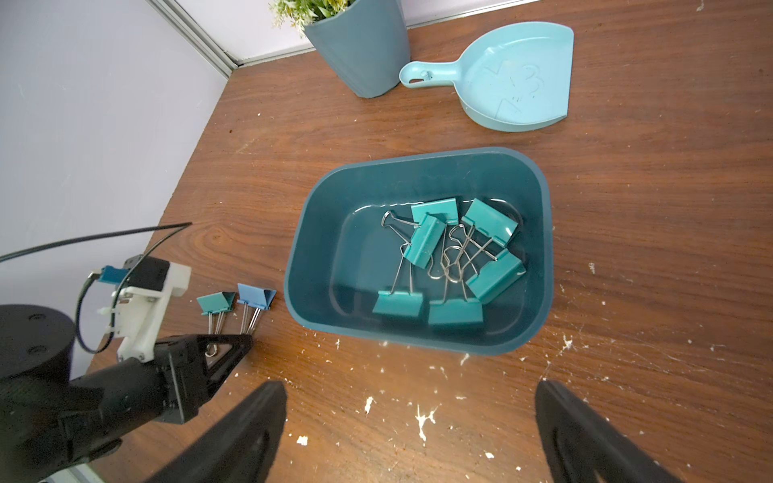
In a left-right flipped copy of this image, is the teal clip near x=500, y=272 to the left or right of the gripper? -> left
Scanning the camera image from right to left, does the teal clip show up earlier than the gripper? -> yes
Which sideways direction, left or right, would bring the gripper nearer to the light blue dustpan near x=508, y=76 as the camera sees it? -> right
